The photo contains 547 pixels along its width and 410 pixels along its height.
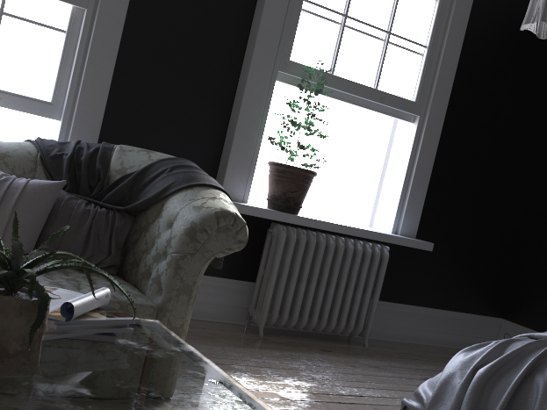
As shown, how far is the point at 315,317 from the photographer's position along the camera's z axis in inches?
228

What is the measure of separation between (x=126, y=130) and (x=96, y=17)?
2.51 feet

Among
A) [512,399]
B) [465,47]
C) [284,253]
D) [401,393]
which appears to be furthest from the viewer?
[465,47]

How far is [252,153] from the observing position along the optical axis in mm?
5619

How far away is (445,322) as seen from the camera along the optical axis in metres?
6.92

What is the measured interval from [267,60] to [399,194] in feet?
5.39

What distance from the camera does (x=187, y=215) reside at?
3914 mm

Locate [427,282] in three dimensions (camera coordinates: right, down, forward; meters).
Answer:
(1.35, 0.68, 6.77)

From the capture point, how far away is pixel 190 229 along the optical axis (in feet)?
12.6

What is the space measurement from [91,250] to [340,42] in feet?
8.91

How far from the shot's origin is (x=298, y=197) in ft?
18.6

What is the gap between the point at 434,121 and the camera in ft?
20.9

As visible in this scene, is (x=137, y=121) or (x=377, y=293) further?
(x=377, y=293)

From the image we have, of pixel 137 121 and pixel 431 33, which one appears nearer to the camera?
pixel 137 121

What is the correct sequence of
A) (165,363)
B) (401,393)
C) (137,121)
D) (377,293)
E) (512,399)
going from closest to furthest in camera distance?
1. (165,363)
2. (512,399)
3. (401,393)
4. (137,121)
5. (377,293)

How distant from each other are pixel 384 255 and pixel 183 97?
1963mm

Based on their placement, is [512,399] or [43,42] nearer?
[512,399]

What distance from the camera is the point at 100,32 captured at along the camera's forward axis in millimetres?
4987

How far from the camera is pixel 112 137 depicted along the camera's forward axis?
5.26 meters

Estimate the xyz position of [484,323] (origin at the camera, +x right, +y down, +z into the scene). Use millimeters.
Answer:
(1966, 1106, 7157)

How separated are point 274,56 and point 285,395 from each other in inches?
98.0

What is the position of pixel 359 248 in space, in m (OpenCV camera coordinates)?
(0.66, 0.33, 5.91)

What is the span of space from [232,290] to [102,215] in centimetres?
184
